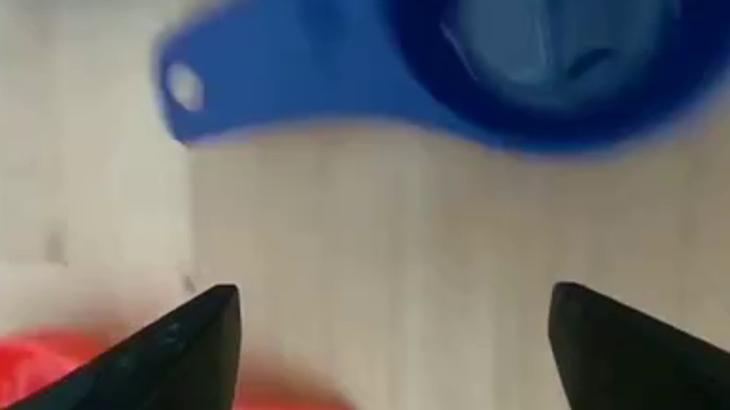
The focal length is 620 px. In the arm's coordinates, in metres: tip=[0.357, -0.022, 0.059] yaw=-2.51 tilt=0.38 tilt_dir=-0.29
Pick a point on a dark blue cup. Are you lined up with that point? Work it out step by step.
Dark blue cup: pixel (566, 8)
Where the gripper would land: (437, 271)
Error right in the picture ≈ 0.034 m
Error up in the picture ≈ 0.070 m
Picture right, in the arm's axes = (cos(yaw), sin(yaw)) = (cos(-2.51), sin(-2.51)) = (-0.807, -0.590)
Picture up, in the arm's axes = (-sin(yaw), cos(yaw)) = (0.590, -0.807)
Move = error right × picture right + error up × picture up = 0.034 × (-0.807, -0.590) + 0.070 × (0.590, -0.807) = (0.014, -0.077) m
New position = tip + move = (0.357, -0.022) + (0.014, -0.077) = (0.371, -0.099) m
Length of the move = √(0.014² + (-0.077)²) = 0.078 m
Lined up (within 0.02 m)? 0.078 ≥ 0.02, so no
